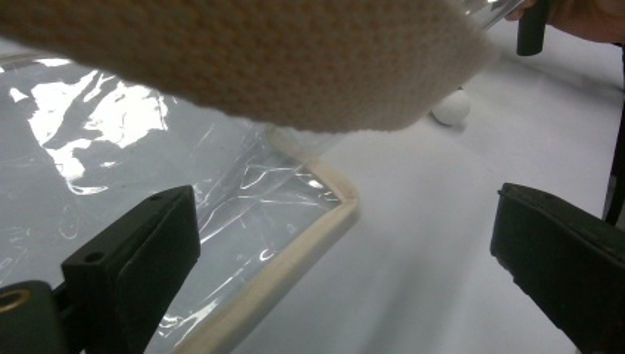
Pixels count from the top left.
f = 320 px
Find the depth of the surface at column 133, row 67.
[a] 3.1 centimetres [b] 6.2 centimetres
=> a
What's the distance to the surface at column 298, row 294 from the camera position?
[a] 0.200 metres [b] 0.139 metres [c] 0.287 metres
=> b
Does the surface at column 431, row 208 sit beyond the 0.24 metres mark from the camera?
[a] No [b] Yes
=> a
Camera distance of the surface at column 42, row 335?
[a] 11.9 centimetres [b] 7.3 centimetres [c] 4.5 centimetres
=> c
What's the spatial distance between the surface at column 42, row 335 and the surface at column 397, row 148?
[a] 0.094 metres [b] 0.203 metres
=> b
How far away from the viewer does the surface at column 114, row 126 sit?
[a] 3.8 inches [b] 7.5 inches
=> b
